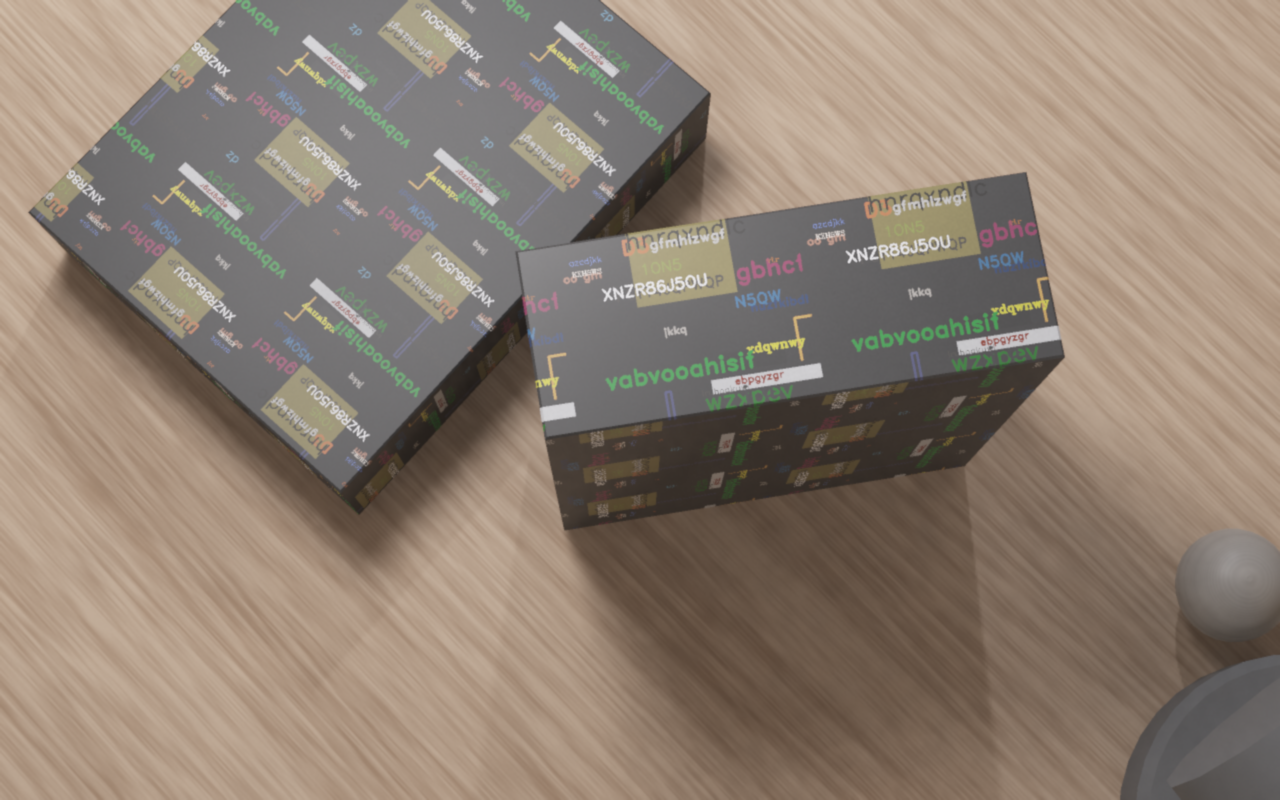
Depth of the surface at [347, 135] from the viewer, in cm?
79.7
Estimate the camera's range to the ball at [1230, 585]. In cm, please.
77.9
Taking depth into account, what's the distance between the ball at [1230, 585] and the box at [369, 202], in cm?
34.9
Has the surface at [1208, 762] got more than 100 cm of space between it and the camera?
no
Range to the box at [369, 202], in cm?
79.2
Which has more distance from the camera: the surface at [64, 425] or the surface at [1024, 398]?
surface at [64, 425]
